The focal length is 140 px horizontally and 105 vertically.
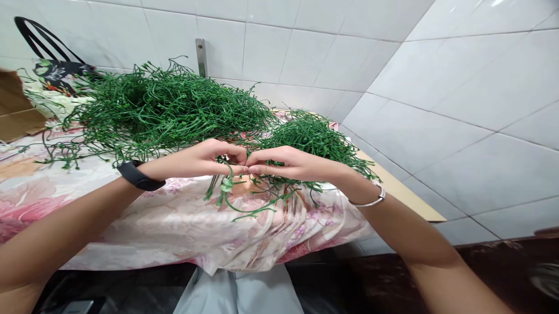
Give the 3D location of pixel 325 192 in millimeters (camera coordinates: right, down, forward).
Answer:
(78, 82, 271)

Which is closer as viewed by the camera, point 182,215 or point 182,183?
point 182,215

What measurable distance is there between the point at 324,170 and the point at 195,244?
0.27 metres

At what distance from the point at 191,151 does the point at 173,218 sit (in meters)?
0.13

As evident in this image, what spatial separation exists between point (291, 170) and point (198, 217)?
0.15 meters

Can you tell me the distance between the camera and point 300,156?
179mm

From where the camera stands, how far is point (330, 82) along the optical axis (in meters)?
0.64

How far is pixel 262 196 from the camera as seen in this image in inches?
9.03

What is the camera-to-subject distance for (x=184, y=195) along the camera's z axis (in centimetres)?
19.8

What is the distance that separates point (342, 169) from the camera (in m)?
0.19

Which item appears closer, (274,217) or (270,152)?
(270,152)

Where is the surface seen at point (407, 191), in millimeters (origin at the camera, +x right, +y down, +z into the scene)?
(249, 91, 344)

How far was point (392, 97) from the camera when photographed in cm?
60.3

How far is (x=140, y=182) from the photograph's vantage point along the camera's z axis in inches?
4.98

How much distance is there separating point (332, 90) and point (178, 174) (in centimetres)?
75.4

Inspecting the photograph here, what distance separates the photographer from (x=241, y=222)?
197 millimetres

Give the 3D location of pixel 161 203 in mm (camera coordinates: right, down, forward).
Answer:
(-171, 91, 181)

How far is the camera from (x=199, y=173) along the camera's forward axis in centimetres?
14.7

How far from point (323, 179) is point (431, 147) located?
1.609 feet

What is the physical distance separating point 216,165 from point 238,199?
0.10m

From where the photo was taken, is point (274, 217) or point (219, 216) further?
point (274, 217)
